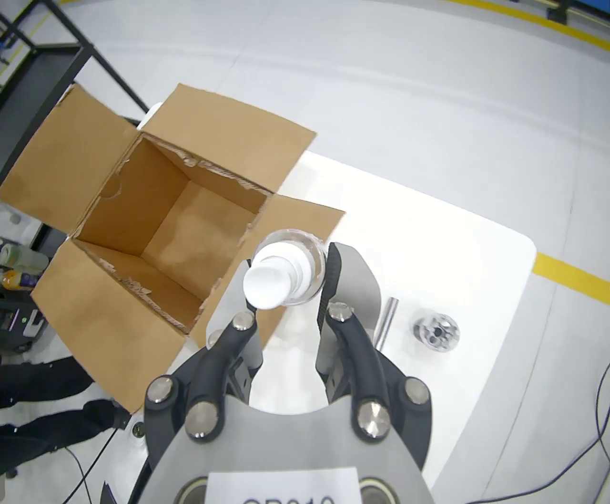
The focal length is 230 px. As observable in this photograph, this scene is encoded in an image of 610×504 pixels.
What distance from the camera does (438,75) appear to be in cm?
125.6

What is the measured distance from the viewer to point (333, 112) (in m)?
1.305

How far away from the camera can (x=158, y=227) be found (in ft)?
1.766

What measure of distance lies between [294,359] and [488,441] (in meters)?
0.933

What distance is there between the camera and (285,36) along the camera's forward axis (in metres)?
1.508

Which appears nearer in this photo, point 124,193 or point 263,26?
point 124,193

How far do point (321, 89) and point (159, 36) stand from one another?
149.1 centimetres

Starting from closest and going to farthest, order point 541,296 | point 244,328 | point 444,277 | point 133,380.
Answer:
point 244,328
point 133,380
point 444,277
point 541,296

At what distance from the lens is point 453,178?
43.23 inches

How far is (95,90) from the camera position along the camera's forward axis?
155.8 cm

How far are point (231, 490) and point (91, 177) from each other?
521mm

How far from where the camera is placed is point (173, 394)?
71 mm

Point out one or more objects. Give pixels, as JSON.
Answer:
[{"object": "clear bottle", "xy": [271, 287]}]

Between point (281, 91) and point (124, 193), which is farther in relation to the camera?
point (281, 91)

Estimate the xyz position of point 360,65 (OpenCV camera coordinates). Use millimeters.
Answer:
(386, -1127, 1358)

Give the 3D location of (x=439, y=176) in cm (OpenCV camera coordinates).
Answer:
(70.5, -35.4, 111.5)

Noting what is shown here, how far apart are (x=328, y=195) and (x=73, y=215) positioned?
0.473m

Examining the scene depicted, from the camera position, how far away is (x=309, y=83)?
1.380 m
